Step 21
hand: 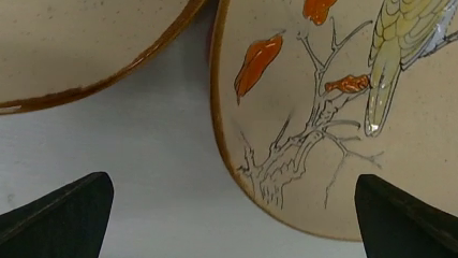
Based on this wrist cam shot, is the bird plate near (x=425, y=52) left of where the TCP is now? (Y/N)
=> N.
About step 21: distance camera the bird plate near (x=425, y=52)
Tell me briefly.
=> Seen from the camera, the bird plate near (x=425, y=52) lies at a depth of 18.8 centimeters.
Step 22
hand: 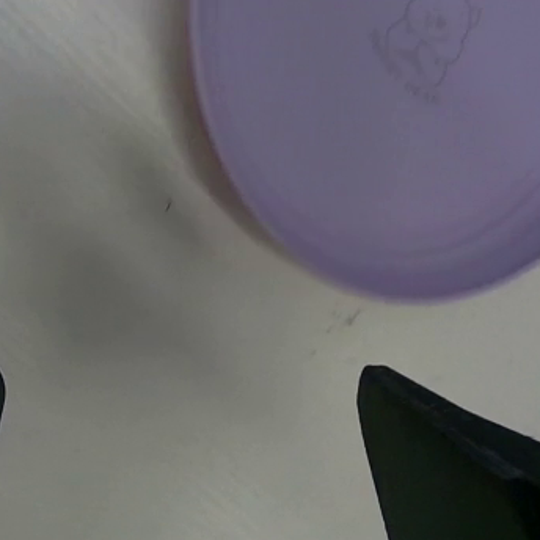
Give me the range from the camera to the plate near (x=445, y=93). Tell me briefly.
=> The depth of the plate near (x=445, y=93) is 23.7 centimeters.
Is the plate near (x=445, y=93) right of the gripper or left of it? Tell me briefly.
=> The side of the gripper that the plate near (x=445, y=93) is on is the right.
